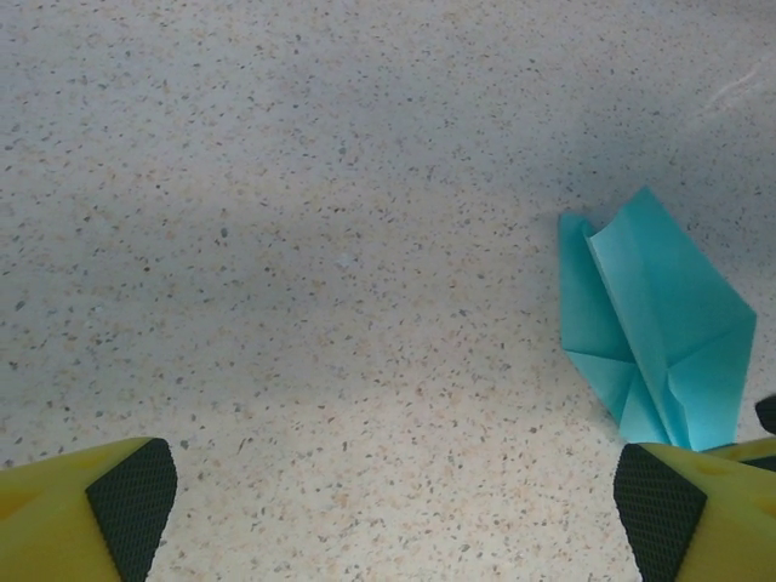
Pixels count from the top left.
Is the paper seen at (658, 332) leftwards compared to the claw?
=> No
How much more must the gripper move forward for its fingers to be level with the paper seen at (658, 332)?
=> The forward offset of the paper seen at (658, 332) from the gripper's fingertips along the approach axis is 181 millimeters.
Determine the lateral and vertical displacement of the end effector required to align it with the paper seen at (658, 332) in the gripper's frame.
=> To center the paper seen at (658, 332) on the tool axis, the gripper moves 162 millimeters right and 82 millimeters down.
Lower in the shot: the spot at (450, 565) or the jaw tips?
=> The spot at (450, 565) is lower in the shot.
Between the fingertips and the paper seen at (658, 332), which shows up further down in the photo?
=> The fingertips are further down in the photo.
